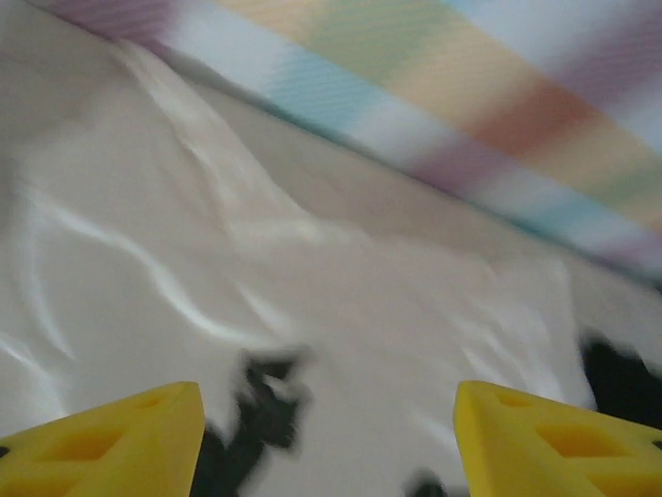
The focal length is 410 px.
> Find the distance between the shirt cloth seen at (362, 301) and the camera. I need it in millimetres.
Estimated at 369 millimetres.
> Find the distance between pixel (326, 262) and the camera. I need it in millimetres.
Estimated at 362 millimetres.
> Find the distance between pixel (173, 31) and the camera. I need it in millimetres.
Estimated at 312 millimetres.
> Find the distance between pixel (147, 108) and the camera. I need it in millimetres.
Estimated at 320 millimetres.
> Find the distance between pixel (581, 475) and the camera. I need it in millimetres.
Estimated at 57 millimetres.
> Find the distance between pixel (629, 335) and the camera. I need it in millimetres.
Estimated at 585 millimetres.
